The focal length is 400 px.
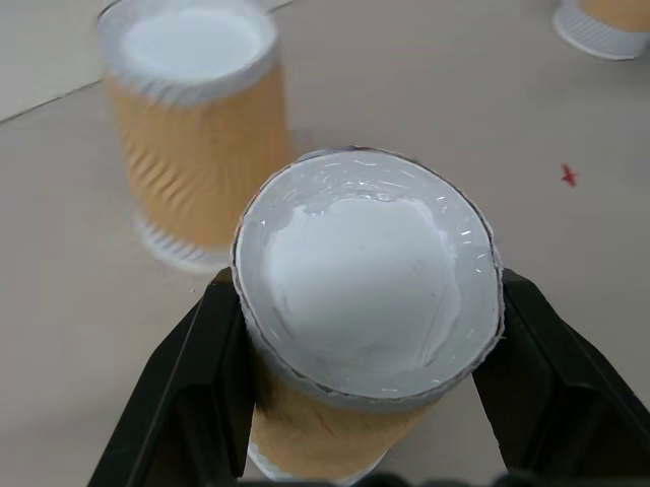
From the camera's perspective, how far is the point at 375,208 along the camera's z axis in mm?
84

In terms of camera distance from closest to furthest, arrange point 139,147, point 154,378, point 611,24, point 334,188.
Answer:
point 154,378 → point 334,188 → point 139,147 → point 611,24

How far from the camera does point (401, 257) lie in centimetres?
7.9

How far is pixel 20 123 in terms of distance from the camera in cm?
21.5

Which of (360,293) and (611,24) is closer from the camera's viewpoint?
(360,293)

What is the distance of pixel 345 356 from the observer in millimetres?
69

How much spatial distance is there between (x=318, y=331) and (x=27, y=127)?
0.227 metres

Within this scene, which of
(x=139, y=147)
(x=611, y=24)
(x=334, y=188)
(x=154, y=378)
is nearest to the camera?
(x=154, y=378)

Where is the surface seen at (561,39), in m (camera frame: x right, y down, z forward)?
(0.181, -0.158, 0.302)

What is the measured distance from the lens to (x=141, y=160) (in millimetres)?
139

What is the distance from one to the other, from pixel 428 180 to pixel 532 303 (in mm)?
32

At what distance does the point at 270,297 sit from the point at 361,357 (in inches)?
0.75

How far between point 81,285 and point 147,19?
0.361 ft

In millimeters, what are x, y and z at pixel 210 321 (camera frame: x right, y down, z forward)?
(-19, 13, 69)

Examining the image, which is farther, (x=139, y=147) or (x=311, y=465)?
(x=139, y=147)

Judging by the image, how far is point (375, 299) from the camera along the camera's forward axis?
2.94 inches

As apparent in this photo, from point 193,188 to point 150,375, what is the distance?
9.3 centimetres

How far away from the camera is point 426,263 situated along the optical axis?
7.9 centimetres

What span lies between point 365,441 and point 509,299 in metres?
0.040

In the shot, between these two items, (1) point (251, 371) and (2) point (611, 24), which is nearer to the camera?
(1) point (251, 371)

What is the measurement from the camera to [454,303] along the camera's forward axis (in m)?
0.074

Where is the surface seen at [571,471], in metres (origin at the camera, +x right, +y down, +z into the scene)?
(0.041, 0.037, 0.065)

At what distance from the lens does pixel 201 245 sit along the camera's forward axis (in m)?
0.168
